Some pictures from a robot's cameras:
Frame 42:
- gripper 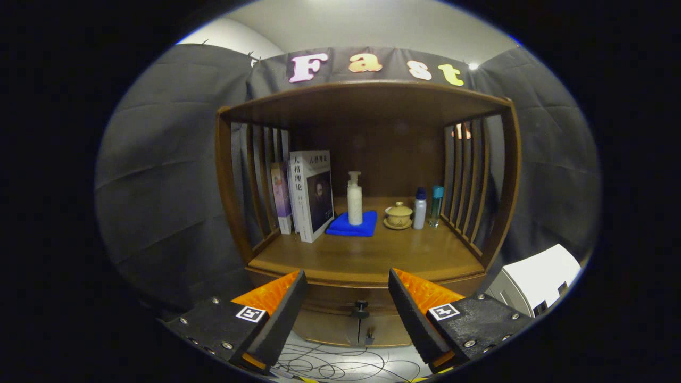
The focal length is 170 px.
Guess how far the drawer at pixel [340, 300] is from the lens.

around 0.295 meters

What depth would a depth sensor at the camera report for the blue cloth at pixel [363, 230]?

around 0.466 meters

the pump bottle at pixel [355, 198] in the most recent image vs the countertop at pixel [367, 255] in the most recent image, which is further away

the pump bottle

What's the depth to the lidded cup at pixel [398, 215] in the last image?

around 0.467 meters

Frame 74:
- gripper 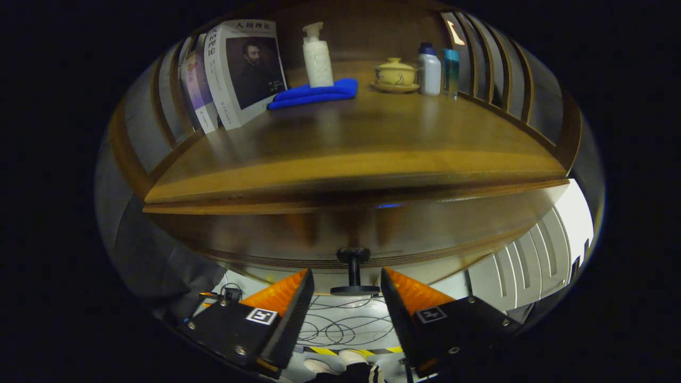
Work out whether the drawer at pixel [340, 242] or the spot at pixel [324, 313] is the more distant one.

the spot at pixel [324, 313]

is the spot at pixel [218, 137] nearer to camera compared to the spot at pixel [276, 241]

no

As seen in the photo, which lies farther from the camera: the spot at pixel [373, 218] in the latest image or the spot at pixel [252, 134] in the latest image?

the spot at pixel [252, 134] in the latest image

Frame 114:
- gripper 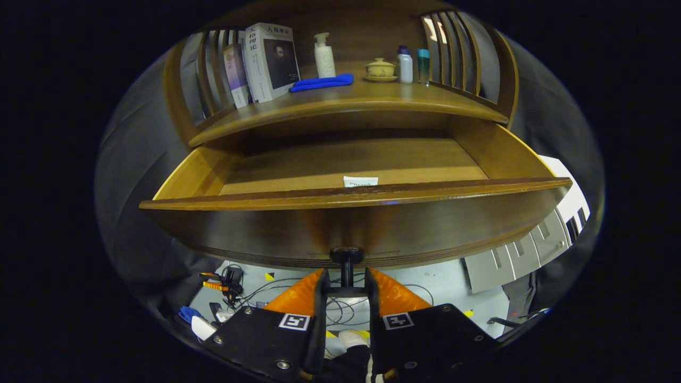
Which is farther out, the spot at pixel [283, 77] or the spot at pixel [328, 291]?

the spot at pixel [283, 77]

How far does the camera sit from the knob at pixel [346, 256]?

around 0.115 meters

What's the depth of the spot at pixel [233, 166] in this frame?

around 0.301 meters

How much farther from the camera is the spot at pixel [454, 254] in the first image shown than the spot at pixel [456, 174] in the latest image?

0.091 meters

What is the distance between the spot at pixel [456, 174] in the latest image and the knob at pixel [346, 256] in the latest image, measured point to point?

around 0.234 meters

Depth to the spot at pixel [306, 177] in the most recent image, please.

around 0.264 meters

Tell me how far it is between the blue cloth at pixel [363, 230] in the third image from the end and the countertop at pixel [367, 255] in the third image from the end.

around 0.105 meters

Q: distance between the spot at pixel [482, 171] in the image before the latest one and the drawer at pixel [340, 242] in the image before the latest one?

around 0.108 meters

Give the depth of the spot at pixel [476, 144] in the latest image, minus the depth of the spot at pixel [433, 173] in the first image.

-0.305 meters

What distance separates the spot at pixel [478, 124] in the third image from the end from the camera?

around 0.291 meters

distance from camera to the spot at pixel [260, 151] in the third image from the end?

around 0.405 meters

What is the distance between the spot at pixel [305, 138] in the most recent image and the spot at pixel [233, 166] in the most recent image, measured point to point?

around 0.172 meters

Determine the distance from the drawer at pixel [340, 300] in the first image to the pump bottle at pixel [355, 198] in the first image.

around 0.319 meters

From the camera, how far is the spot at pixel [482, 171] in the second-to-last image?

around 0.083 meters

